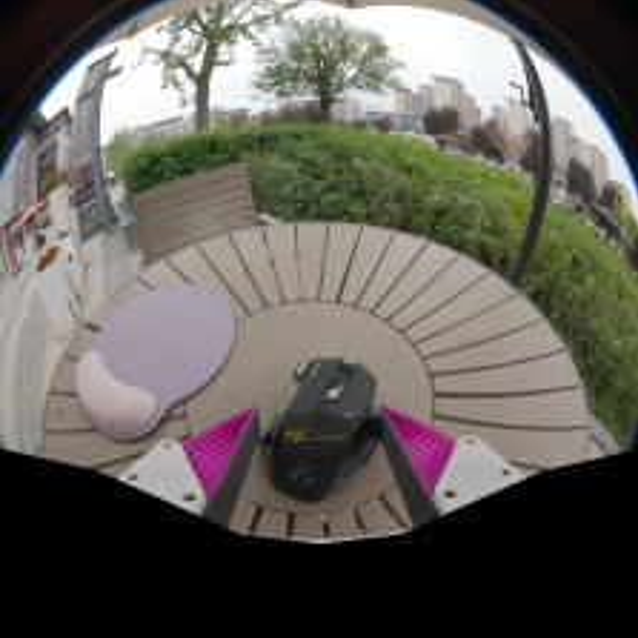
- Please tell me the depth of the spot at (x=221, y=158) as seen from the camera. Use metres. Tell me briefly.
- It's 2.623 metres away.
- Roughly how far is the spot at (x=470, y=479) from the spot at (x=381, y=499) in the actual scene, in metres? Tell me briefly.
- It's about 0.124 metres.
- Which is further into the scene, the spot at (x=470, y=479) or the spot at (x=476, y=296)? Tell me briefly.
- Probably the spot at (x=476, y=296).
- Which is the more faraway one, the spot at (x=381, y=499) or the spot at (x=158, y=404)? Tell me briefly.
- The spot at (x=158, y=404), by depth.
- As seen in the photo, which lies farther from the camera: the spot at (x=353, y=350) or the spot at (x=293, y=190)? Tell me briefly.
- Probably the spot at (x=293, y=190).
